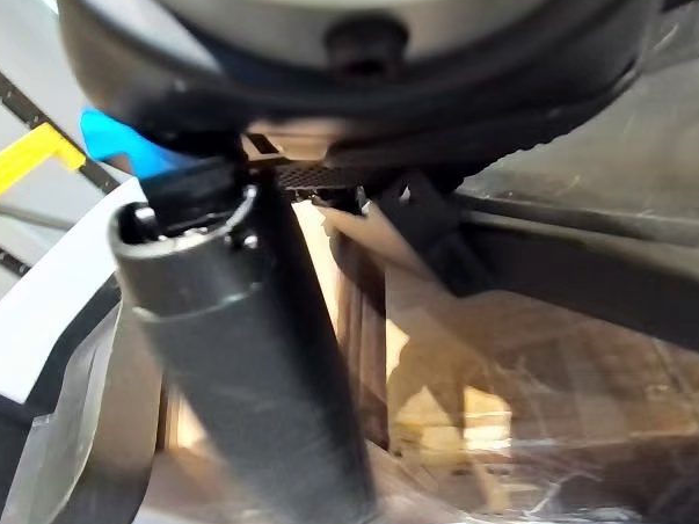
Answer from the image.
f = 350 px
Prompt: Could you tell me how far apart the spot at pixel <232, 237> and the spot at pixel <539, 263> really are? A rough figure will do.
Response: 9cm

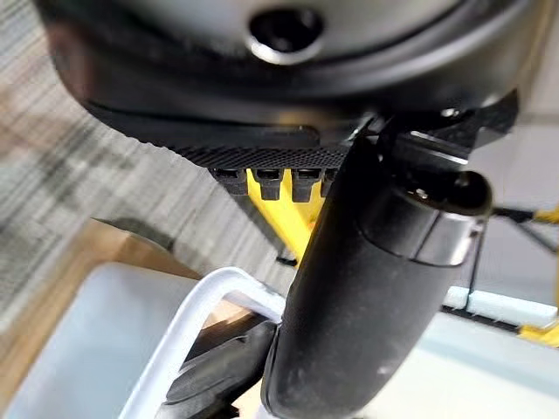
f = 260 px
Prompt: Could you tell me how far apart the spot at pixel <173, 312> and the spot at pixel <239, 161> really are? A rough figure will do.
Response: 29cm

